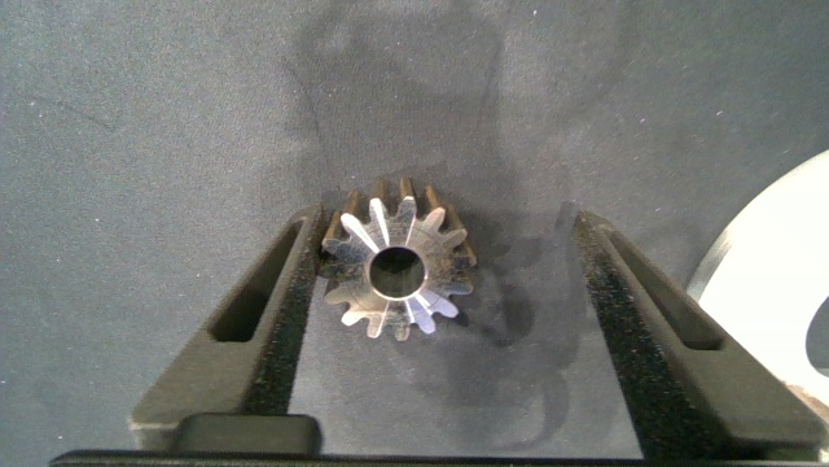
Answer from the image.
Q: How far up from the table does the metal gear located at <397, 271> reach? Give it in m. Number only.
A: 0.033
